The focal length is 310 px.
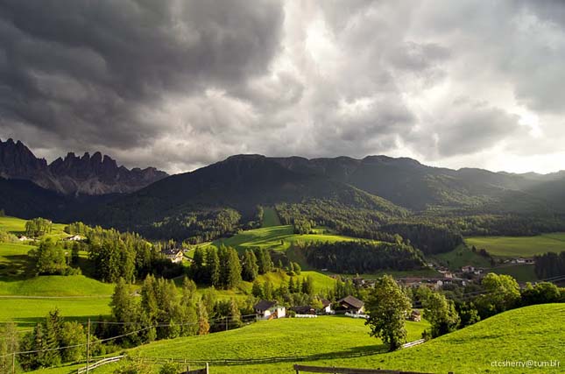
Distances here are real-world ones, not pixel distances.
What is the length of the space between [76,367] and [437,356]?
51788 millimetres

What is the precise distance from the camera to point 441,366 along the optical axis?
90.1ft

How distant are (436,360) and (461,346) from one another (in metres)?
5.72

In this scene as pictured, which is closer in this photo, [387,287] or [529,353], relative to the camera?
[529,353]

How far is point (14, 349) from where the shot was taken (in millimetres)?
50531

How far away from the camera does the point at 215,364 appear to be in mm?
40500

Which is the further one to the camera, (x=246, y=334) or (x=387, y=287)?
(x=246, y=334)

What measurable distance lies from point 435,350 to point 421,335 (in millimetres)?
32417

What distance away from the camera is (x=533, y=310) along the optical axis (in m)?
45.0

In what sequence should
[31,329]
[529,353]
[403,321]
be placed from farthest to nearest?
[31,329] > [403,321] > [529,353]

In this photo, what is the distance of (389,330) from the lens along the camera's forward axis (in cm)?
4144

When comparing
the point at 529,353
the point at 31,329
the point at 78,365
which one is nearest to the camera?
the point at 529,353

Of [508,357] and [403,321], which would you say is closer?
[508,357]

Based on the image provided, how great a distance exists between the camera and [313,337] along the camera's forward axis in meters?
54.7

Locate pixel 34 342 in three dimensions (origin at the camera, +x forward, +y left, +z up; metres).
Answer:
(54.28, 43.82, -27.56)

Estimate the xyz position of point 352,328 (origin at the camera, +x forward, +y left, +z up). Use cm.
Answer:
(6656, -1519, -3076)

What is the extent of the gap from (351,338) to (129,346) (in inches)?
1926

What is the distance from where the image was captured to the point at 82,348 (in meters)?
58.5

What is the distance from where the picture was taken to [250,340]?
5472 centimetres

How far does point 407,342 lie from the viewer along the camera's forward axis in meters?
51.7

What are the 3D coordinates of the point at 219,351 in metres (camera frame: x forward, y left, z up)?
(48.03, 9.87, -25.76)

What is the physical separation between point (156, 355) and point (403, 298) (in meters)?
40.7

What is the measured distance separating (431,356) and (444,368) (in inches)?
242
